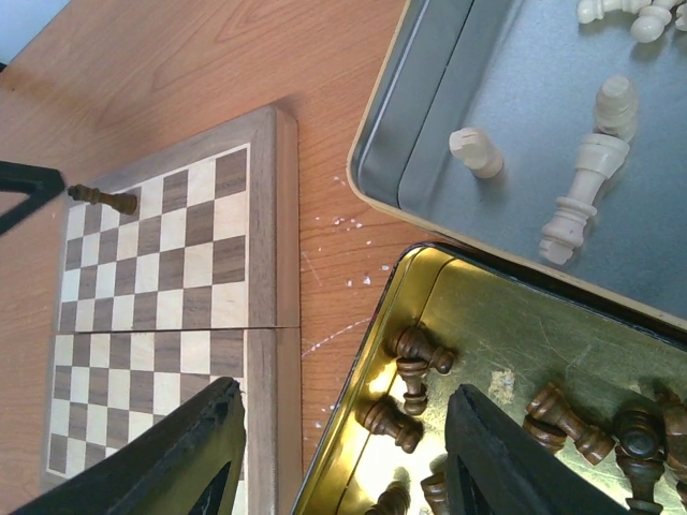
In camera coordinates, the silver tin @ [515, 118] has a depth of 21 centimetres.
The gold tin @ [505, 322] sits 20 centimetres from the camera.
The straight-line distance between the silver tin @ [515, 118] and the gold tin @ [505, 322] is 10 centimetres.
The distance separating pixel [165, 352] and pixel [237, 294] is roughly 8 centimetres.
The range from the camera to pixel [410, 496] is 21 centimetres.
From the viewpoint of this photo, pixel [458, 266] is 21 centimetres away.
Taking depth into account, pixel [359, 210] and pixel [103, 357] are 25 centimetres apart.
